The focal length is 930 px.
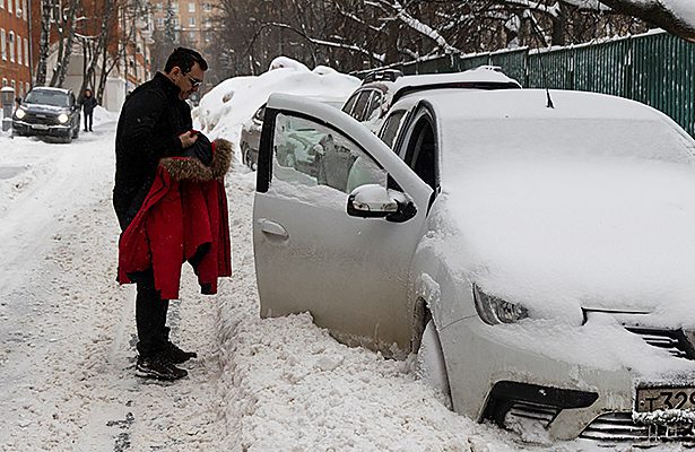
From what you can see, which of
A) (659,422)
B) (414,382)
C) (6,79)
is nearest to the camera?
(659,422)

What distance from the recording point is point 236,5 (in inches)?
2121

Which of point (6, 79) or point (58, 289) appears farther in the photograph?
point (6, 79)

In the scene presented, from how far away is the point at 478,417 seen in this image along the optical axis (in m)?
3.93

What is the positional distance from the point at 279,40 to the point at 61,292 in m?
43.6

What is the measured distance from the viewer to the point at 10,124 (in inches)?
1350

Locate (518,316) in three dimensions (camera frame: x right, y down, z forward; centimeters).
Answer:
(70, 37, 385)

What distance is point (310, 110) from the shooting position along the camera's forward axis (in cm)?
557

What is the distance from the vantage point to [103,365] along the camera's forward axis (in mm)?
6035

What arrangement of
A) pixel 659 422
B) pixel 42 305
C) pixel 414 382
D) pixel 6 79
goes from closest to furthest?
pixel 659 422, pixel 414 382, pixel 42 305, pixel 6 79

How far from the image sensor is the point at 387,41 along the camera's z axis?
2706 centimetres

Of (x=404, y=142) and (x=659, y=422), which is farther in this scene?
(x=404, y=142)

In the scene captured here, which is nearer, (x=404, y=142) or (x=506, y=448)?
(x=506, y=448)

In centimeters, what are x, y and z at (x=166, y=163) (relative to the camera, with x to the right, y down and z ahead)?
(-107, -37, 553)

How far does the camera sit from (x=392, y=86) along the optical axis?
1004 centimetres

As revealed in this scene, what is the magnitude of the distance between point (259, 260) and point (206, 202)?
0.50 metres

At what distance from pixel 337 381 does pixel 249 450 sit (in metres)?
0.68

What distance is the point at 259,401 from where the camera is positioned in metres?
4.60

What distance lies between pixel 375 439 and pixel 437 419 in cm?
29

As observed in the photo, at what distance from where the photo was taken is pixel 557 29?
18719 mm

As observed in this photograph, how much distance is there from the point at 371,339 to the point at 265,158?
1.40m

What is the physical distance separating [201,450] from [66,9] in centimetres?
5219

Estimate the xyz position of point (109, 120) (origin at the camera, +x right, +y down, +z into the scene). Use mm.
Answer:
(-14197, -6291, 55656)
